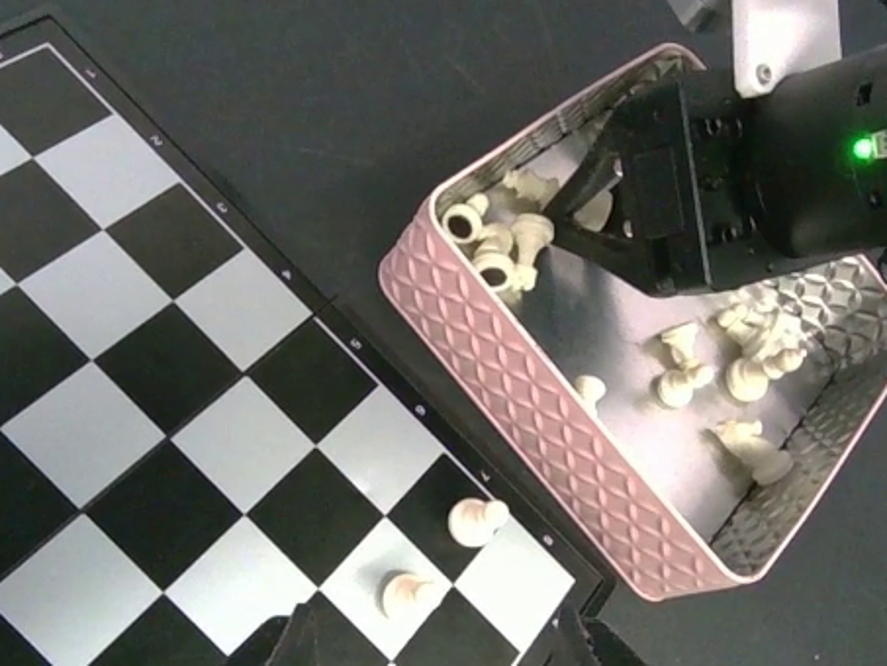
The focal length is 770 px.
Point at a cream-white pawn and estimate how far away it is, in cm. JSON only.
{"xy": [741, 437], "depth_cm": 31.5}
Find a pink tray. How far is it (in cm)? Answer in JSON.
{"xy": [864, 333], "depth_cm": 34.7}
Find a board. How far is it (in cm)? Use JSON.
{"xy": [102, 441], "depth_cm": 22.1}
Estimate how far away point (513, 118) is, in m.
0.346
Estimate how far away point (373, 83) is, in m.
0.322
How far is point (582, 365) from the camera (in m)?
0.312
